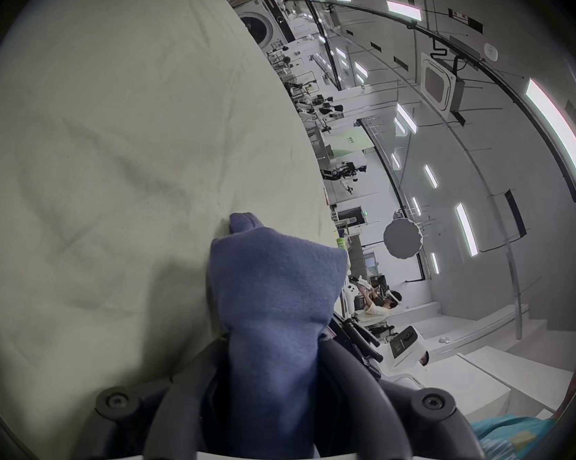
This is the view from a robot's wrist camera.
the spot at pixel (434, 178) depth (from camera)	643 cm
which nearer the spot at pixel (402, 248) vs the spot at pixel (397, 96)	the spot at pixel (402, 248)
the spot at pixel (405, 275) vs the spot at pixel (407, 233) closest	the spot at pixel (407, 233)
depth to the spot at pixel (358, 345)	18 cm
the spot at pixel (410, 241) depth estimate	340 cm
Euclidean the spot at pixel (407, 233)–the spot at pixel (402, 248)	32 cm
